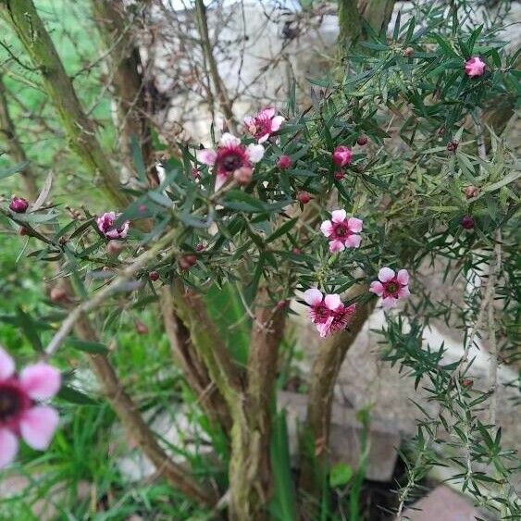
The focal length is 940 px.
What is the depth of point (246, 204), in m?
0.241
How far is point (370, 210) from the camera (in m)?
0.329
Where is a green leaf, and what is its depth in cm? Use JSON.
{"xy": [29, 328], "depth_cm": 20.7}
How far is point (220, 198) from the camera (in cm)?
23.9
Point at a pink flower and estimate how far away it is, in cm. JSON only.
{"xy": [230, 157], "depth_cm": 24.1}
